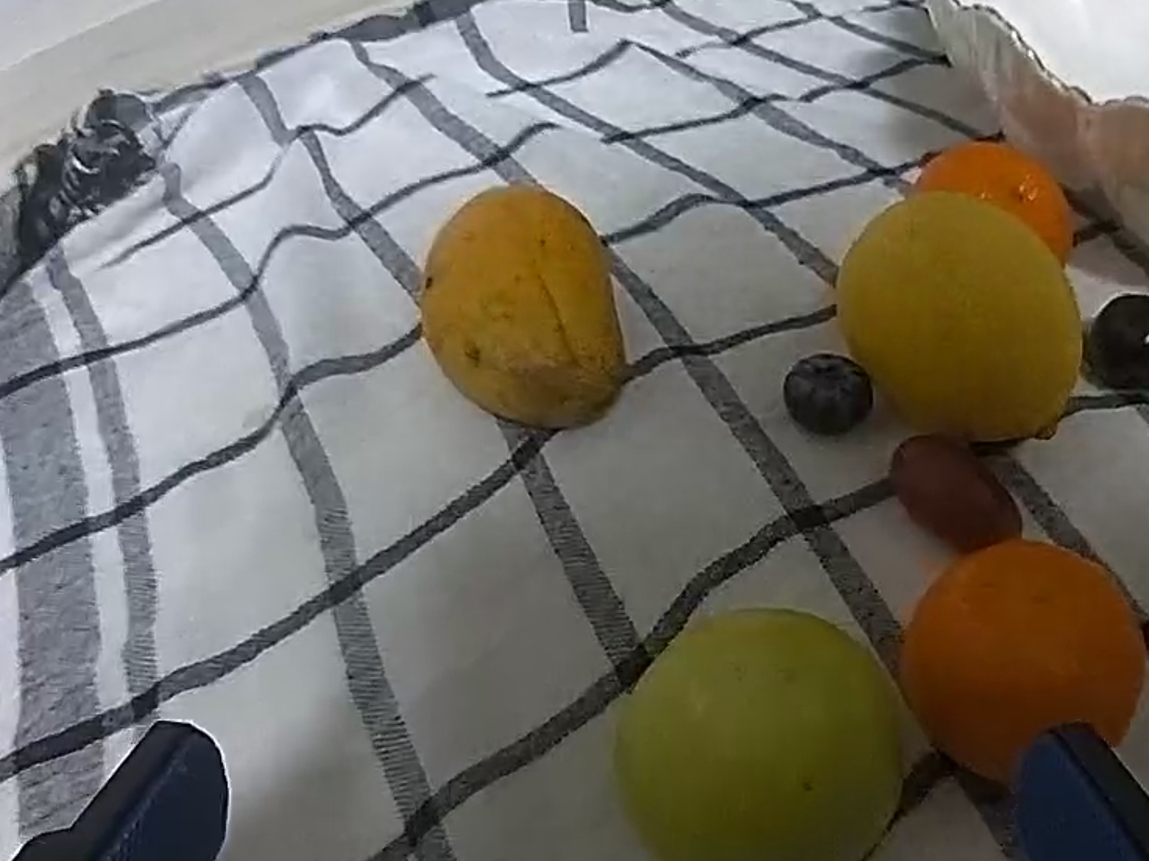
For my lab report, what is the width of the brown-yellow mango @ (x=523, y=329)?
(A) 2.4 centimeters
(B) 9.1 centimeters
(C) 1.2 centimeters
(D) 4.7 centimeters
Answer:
(D)
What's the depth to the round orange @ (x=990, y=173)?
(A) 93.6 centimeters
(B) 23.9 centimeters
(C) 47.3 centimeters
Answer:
(B)
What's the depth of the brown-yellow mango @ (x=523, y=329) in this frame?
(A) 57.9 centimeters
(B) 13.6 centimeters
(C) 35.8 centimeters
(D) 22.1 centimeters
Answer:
(D)
